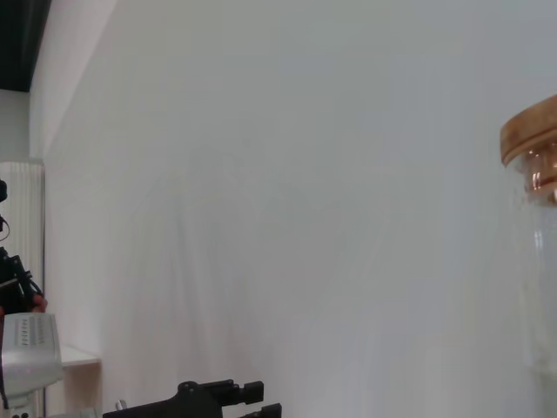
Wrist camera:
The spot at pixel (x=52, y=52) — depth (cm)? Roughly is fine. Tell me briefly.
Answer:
Roughly 216 centimetres.
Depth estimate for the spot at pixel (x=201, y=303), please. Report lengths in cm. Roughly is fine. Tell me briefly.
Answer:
Roughly 92 centimetres.
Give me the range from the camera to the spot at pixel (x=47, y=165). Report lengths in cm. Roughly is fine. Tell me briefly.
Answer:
216 centimetres or so.
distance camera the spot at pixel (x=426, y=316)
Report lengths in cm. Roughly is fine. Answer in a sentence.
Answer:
It's 51 centimetres away.
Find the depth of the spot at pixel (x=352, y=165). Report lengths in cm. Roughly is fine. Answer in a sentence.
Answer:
The spot at pixel (x=352, y=165) sits about 60 centimetres away.
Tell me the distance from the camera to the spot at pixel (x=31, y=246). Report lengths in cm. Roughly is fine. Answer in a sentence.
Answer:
That's 253 centimetres.
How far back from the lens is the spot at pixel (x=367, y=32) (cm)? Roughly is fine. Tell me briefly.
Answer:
Estimated at 59 centimetres.
